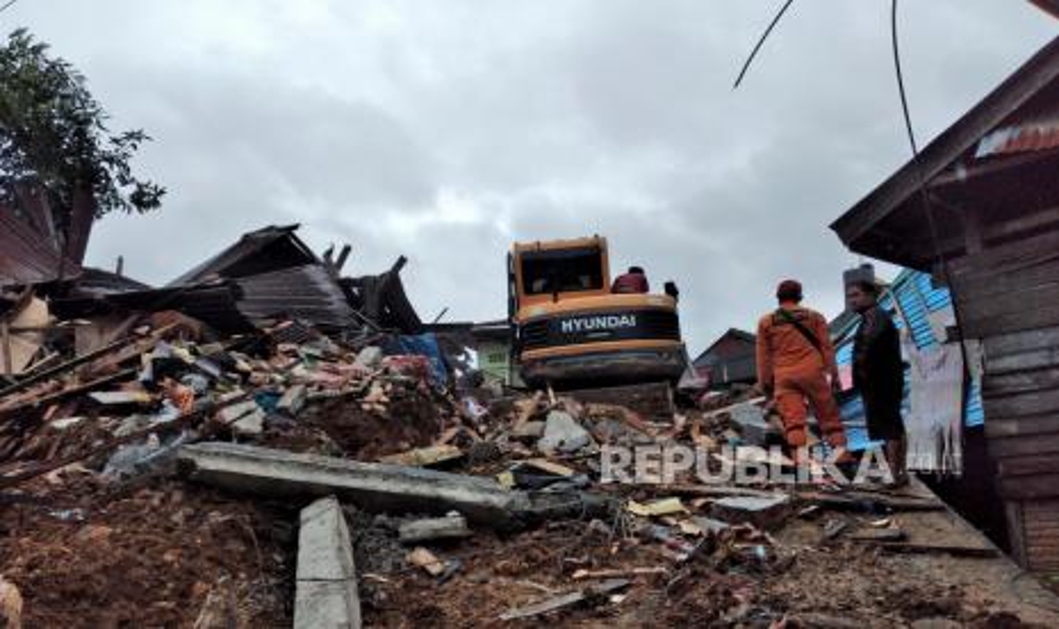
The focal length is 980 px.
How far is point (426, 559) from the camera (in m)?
6.08
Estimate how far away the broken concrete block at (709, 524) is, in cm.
655.9
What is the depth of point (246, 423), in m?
8.56
